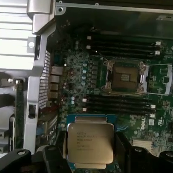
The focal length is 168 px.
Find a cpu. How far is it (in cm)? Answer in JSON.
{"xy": [90, 143], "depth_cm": 13.6}
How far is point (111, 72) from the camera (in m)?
0.376
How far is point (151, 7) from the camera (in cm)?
22.4
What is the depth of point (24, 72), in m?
0.405
